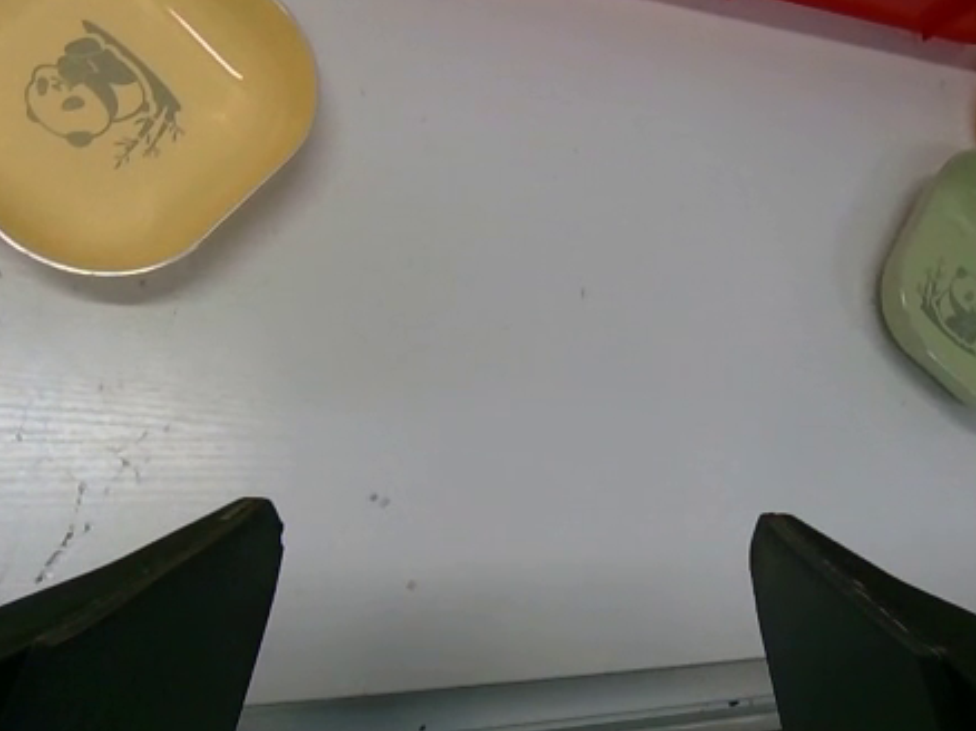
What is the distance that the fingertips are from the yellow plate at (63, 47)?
32.0 centimeters.
